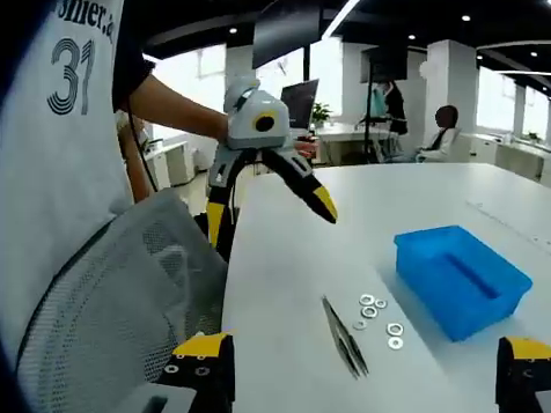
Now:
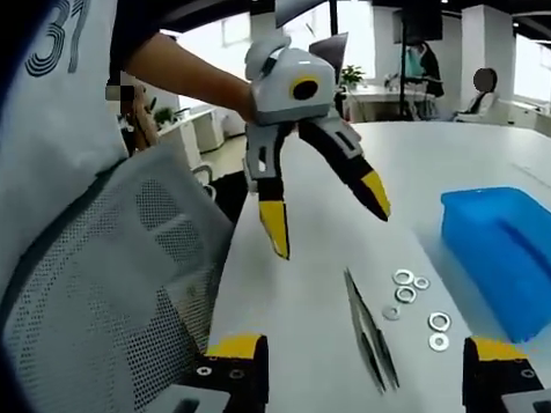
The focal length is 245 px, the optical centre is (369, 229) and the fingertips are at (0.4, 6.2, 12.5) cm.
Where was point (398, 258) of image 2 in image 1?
[362, 287]
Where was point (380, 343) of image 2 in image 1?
[352, 345]
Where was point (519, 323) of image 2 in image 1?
[457, 328]
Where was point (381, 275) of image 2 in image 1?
[349, 299]
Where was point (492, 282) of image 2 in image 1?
[434, 300]
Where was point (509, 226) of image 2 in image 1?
[454, 257]
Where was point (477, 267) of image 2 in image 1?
[423, 290]
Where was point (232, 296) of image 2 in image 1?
[226, 319]
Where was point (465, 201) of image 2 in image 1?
[415, 241]
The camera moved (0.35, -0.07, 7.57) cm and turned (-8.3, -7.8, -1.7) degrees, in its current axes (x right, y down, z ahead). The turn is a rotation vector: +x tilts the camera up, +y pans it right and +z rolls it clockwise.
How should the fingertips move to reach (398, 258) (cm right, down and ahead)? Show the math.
Match in image 1: (362, 287)
Lens distortion: small
Corrected for the turn = (362, 287) rotated by (8.3, 7.8, 1.7) degrees = (394, 251)
Shift in y = 251 - 258 = -7 px, too small to triangulate
Estimated depth ≈ 25.1 cm
Right of the camera = (x - centre x) × depth / focal length = (398 - 369) × 25.1 / 245 = 3.0 cm
Down from the camera = (y - centre y) × depth / focal length = (258 - 229) × 25.1 / 245 = 3.0 cm
From the fingertips = (right, down, depth) - fingertips = (3.0, 3.0, 25.1) - (0.4, 6.2, 12.5) = (2.6, -3.2, 12.6) cm
Would the fingertips close on that exact spot? no
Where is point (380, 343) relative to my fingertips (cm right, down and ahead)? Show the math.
Match in image 1: (352, 345)
Lens distortion: too large to triangulate
Estimated depth ≈ 17.1 cm
Right of the camera ≈ 0.8 cm
Down from the camera ≈ 8.6 cm
From the fingertips = (right, down, depth) - fingertips = (0.8, 8.6, 17.1) - (0.4, 6.2, 12.5) = (0.4, 2.4, 4.6) cm
Would the fingertips close on that exact spot? no
